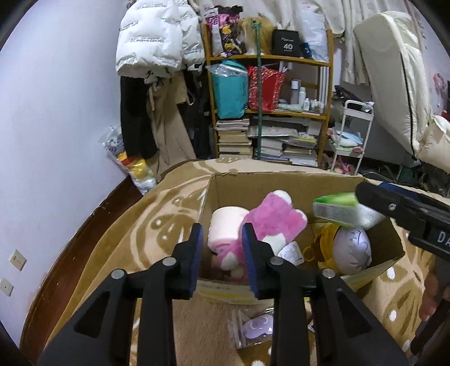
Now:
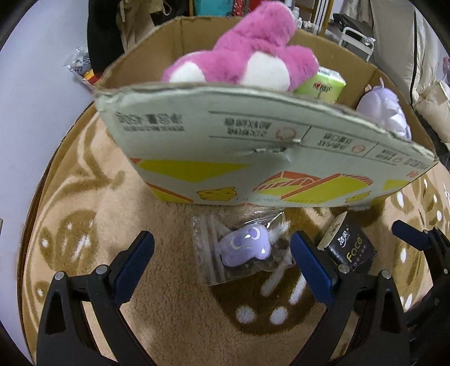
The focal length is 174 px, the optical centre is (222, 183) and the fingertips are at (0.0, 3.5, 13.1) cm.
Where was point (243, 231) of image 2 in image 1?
[258, 319]
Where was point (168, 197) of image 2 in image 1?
[213, 301]
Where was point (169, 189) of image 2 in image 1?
[215, 299]
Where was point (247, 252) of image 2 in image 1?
[260, 330]
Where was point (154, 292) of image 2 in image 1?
[199, 354]
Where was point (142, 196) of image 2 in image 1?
[193, 298]
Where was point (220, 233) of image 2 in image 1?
[244, 320]
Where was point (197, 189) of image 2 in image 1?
[232, 299]
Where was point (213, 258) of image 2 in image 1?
[239, 334]
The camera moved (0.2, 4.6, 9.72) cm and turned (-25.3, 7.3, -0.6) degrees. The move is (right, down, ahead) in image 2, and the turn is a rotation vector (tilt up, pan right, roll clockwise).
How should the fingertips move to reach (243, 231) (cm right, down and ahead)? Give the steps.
Same point in image 1: (258, 319)
Lens distortion: too large to triangulate
Depth ≈ 12.8 cm
Right of the camera = (x - centre x) × depth / focal length = (243 - 222) × 12.8 / 174 = 1.5 cm
Down from the camera = (y - centre y) × depth / focal length = (231 - 183) × 12.8 / 174 = 3.5 cm
Offset = (right, down, depth) - fingertips = (1.5, 3.5, 12.8) - (0.0, 3.5, 13.1) = (1.5, 0.0, -0.3) cm
If I closed now, would that point be between the fingertips? yes
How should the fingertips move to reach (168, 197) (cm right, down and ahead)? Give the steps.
Same point in image 1: (213, 301)
Lens distortion: noticeable, but triangulation still works here
Without the rotation = (213, 301) rotated by (25.3, -7.3, 0.6) degrees = (193, 211)
Parallax in x = 193 - 168 = 25 px
Pixels from centre = 193 - 222 = -29 px
Depth = (focal length × move right - pixels from centre × move ahead) / parallax = (174 × 0.2 - (-29) × 9.72) / 25 = (34.8 - (-281.88)) / 25 = 316.68 / 25 = 12.7 cm
Right of the camera ≈ -4.1 cm
Down from the camera ≈ 1.1 cm
Offset = (right, down, depth) - fingertips = (-4.1, 1.1, 12.7) - (0.0, 3.5, 13.1) = (-4.1, -2.4, -0.4) cm
If I closed now, would that point be between the fingertips? no
